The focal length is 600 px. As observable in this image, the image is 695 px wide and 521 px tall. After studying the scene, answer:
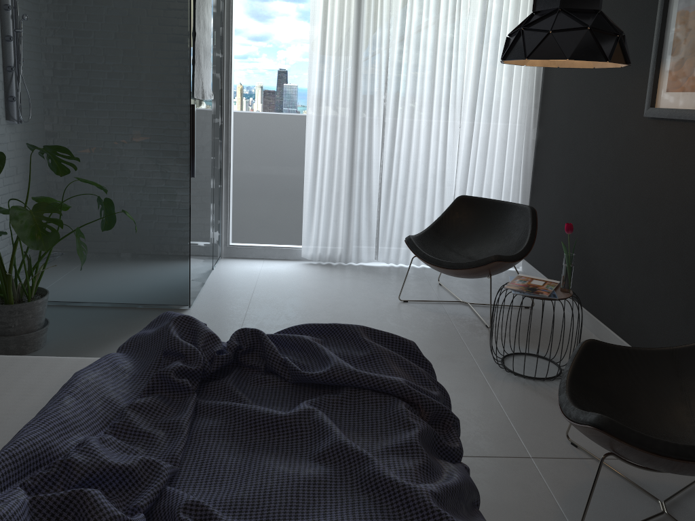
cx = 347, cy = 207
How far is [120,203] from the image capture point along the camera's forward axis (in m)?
3.63

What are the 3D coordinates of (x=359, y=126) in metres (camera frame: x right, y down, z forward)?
(0.09, -0.64, 4.77)

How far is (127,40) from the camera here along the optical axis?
346 centimetres

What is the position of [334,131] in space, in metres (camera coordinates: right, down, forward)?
(-0.10, -0.59, 4.69)

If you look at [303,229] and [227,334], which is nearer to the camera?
[227,334]

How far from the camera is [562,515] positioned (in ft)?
6.69

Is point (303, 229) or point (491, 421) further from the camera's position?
point (303, 229)

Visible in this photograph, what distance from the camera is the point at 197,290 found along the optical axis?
13.1 ft

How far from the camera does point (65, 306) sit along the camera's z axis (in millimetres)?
3702

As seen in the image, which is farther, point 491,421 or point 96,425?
point 491,421

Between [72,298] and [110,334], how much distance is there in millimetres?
583

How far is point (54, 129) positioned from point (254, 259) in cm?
192

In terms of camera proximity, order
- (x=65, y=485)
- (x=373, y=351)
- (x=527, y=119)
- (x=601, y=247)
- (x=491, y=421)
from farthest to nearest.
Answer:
(x=527, y=119) → (x=601, y=247) → (x=491, y=421) → (x=373, y=351) → (x=65, y=485)

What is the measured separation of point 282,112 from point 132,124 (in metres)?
1.49

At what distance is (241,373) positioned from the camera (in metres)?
1.80

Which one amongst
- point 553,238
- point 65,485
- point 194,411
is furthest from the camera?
point 553,238

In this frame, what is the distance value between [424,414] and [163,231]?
8.20ft

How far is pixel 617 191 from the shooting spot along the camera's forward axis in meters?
3.48

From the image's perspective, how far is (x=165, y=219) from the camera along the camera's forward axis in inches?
144

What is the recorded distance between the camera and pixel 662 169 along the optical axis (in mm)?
3039

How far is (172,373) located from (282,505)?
21.4 inches

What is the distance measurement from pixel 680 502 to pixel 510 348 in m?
1.28

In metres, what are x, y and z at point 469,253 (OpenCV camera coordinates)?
(0.85, 0.32, 4.19)
